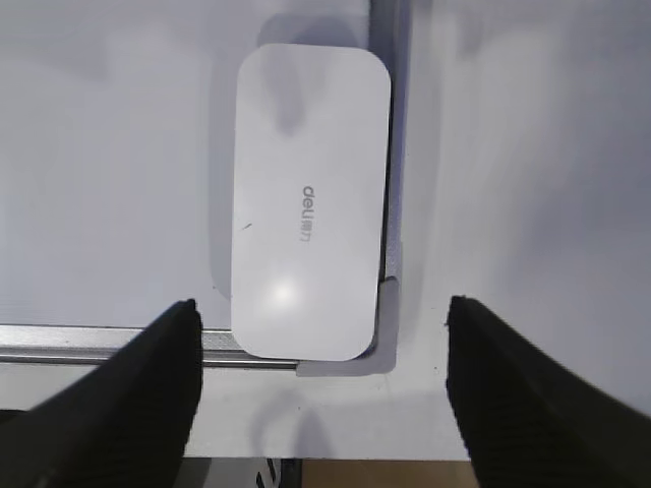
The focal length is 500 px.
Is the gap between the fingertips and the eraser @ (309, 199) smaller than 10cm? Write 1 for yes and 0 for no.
1
